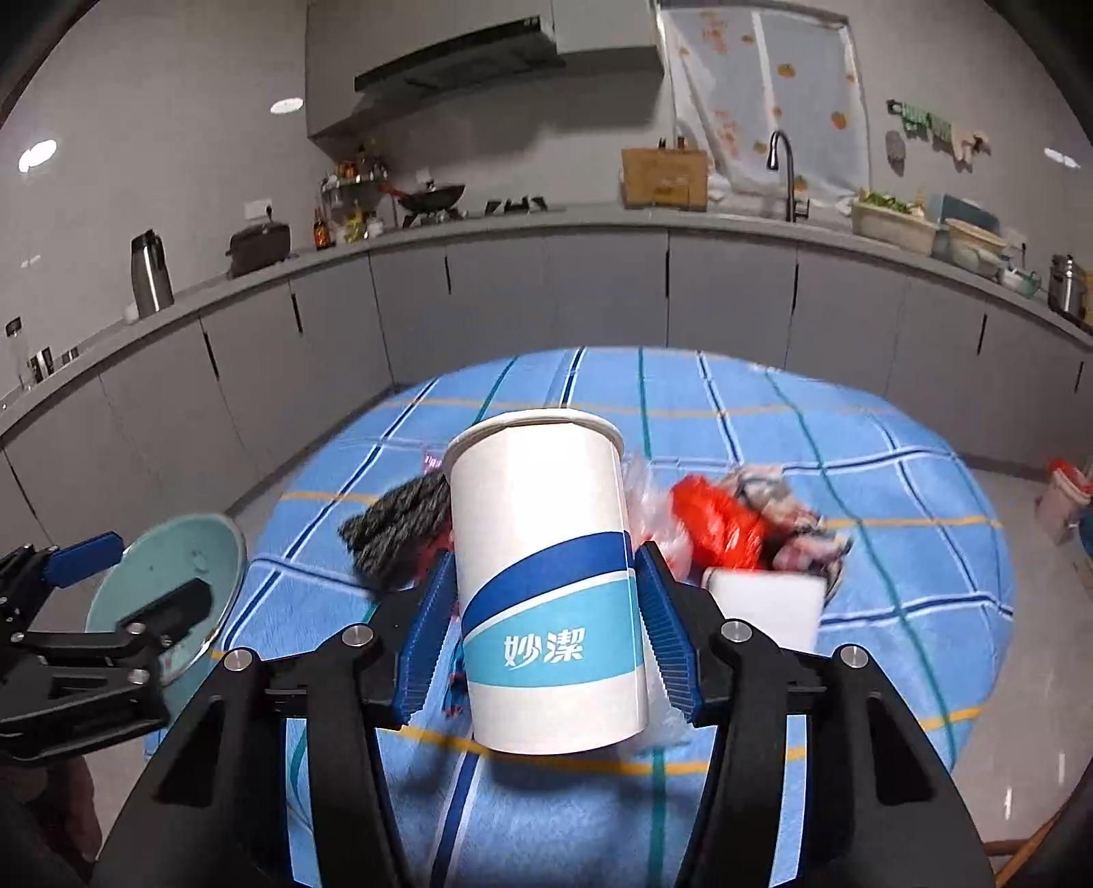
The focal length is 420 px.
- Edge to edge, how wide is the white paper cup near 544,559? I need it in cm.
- About 4.5 cm.
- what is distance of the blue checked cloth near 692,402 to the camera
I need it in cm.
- About 40.4 cm.
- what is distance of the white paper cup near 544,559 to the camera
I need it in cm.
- About 9.5 cm.
